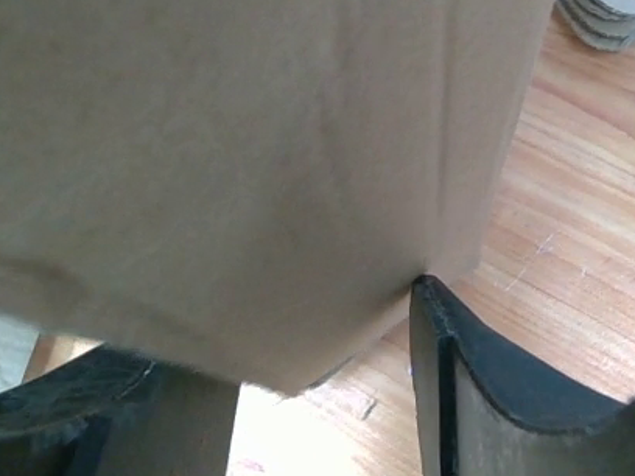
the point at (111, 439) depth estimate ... 70 millimetres.
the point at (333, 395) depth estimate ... 209 millimetres.
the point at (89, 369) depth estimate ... 92 millimetres.
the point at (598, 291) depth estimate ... 193 millimetres.
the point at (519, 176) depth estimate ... 203 millimetres.
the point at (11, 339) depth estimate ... 238 millimetres.
